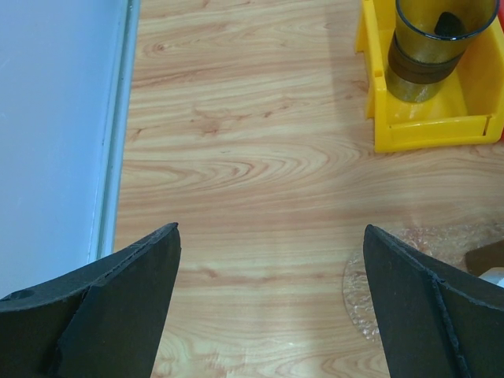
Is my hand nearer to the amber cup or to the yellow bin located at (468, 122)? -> the yellow bin
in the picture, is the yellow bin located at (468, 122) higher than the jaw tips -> yes
